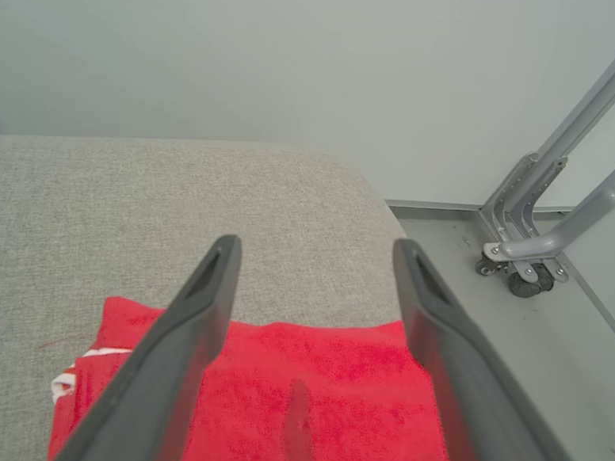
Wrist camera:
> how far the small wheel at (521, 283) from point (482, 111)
around 39.8 centimetres
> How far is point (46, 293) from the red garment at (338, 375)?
around 15.4 centimetres
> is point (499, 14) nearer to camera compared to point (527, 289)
yes
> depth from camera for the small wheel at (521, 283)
around 86.0 centimetres
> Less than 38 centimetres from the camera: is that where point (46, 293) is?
yes
